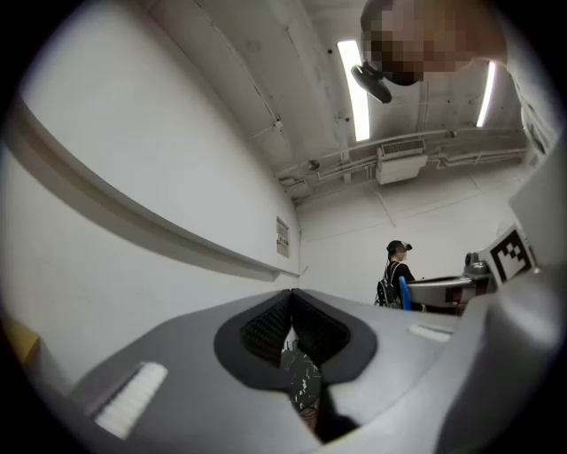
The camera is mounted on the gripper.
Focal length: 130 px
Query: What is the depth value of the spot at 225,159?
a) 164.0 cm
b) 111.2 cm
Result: b
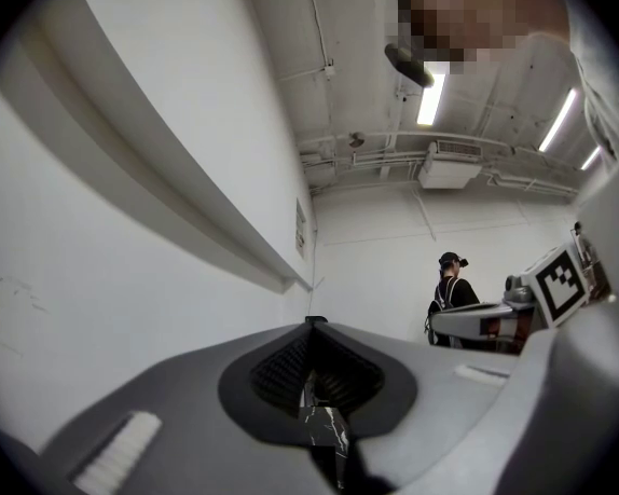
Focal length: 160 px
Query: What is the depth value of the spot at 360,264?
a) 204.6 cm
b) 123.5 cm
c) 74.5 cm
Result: a
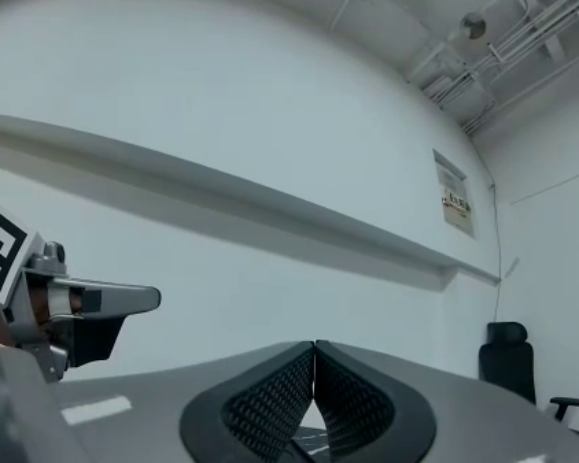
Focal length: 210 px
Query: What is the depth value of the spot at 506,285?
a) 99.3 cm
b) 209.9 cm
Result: a
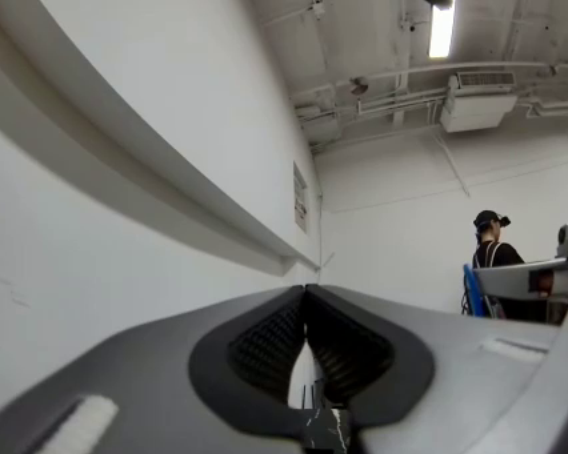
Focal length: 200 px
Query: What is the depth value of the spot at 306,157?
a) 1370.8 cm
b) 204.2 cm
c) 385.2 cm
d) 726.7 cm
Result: b
